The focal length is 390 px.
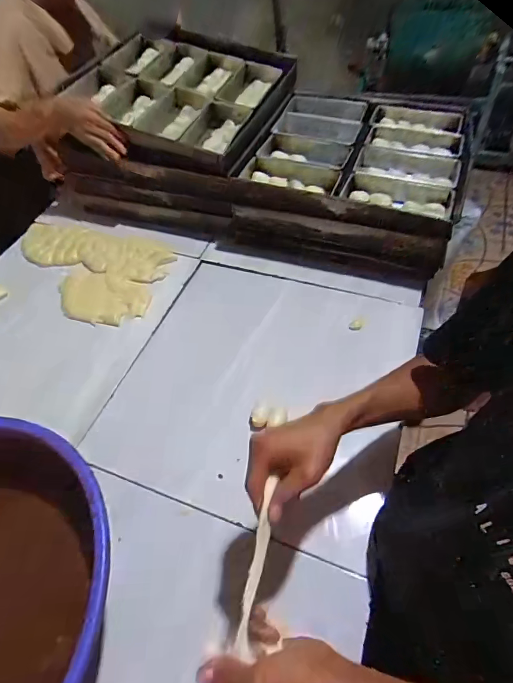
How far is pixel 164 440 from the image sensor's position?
857 mm

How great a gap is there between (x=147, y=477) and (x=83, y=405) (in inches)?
8.05

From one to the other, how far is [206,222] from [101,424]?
512 millimetres

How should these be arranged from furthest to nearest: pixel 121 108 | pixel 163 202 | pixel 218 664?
pixel 121 108 > pixel 163 202 > pixel 218 664

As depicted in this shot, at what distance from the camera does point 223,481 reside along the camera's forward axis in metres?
0.875

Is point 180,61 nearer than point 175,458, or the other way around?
point 175,458

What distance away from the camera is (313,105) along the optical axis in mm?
1014

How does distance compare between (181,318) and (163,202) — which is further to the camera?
(163,202)

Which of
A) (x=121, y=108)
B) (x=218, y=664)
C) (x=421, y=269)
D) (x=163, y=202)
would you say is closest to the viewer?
(x=218, y=664)

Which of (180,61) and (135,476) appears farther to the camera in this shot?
(180,61)

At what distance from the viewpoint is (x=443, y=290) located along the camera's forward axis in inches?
31.05

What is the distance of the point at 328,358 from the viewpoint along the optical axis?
2.915ft

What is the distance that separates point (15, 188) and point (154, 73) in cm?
53.9

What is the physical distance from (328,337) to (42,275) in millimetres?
689

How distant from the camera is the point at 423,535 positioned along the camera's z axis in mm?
517

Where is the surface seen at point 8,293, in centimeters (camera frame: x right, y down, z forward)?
(-57.1, -11.1, 89.3)

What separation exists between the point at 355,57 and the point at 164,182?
711 mm

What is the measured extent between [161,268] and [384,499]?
662 mm

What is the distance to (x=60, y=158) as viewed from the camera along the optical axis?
1038 mm

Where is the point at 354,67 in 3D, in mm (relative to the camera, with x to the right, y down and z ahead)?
(298, -833, 1176)

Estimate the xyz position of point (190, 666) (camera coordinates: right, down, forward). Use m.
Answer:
(-0.087, 0.430, 0.512)

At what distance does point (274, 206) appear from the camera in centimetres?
81.0

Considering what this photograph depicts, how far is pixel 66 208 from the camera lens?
1093 millimetres
